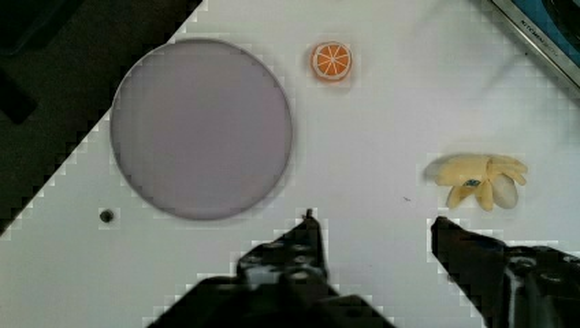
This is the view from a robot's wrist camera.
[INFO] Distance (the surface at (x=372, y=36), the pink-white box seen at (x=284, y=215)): no pink-white box in view
[INFO] peeled banana visible: YES
[INFO] depth reading for the orange slice: 21.2 in
